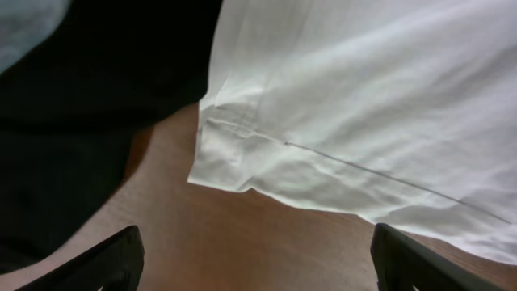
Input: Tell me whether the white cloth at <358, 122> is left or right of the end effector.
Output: Right.
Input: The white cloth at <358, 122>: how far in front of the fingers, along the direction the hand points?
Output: Roughly 0.065 meters.
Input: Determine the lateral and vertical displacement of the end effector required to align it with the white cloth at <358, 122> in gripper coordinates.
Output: Right 0.055 meters / up 0.020 meters.
